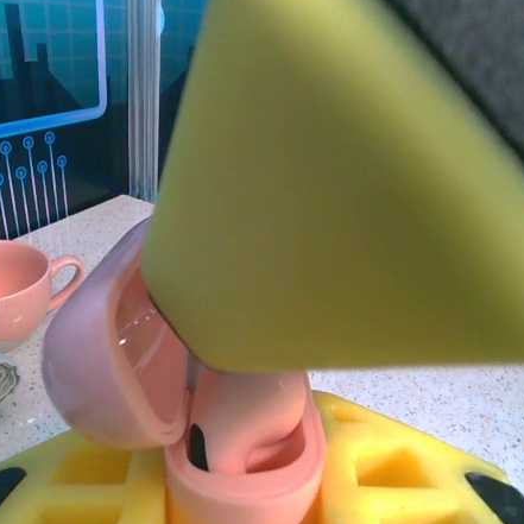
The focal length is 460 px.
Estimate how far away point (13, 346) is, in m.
0.43
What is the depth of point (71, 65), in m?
0.66
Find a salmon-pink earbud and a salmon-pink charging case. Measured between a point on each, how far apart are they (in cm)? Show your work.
Salmon-pink earbud: at (242, 412), depth ≈ 5.9 cm
Salmon-pink charging case: at (113, 365), depth ≈ 4.8 cm
Gap across the image ≈ 1.6 cm
Depth gap = 5.9 - 4.8 = 1.1 cm
Distance = √(gap across the image² + depth gap²) = √(1.6² + 1.1²) = 1.9 cm
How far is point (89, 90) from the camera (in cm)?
70.5
